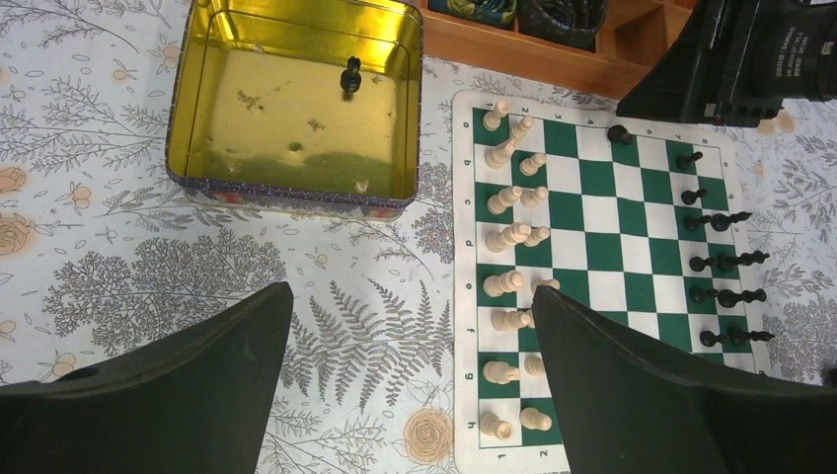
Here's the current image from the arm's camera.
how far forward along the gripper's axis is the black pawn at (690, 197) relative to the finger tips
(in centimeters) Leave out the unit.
23.5
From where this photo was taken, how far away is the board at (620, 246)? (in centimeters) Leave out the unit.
40.7
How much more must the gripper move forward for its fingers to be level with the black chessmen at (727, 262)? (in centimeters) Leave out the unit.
17.7
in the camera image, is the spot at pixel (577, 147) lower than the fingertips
No.
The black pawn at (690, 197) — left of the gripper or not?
No.
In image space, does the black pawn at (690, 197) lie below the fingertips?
No.
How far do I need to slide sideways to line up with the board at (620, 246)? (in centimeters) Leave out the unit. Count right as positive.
19.4
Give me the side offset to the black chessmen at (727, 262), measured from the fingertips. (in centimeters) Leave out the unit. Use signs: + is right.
31.4
